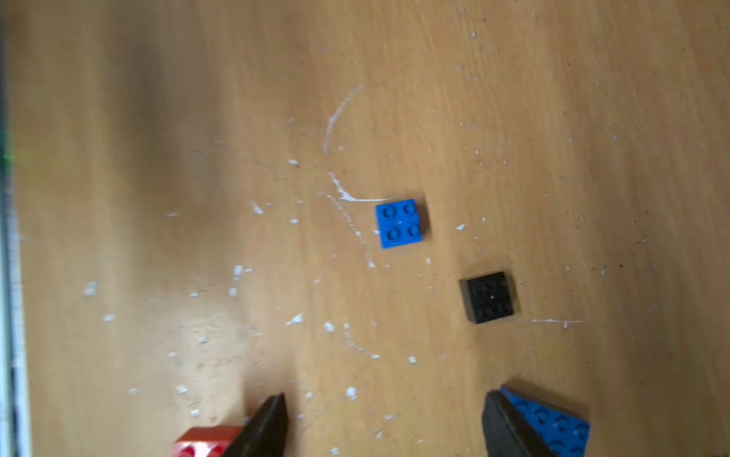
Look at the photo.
* **the surface at x=172, y=406 camera depth:** 23.9 centimeters
* **the surface at x=447, y=188 z-depth:** 26.3 centimeters
* **Distance (the surface at x=56, y=249, the surface at x=172, y=406):** 14.2 centimeters
* **3D distance between the surface at x=263, y=104 and the surface at x=447, y=188:** 16.6 centimeters
* **the surface at x=263, y=104 camera depth:** 26.8 centimeters
* **point-to-point distance the surface at x=132, y=184–the surface at x=729, y=412:** 51.3 centimeters
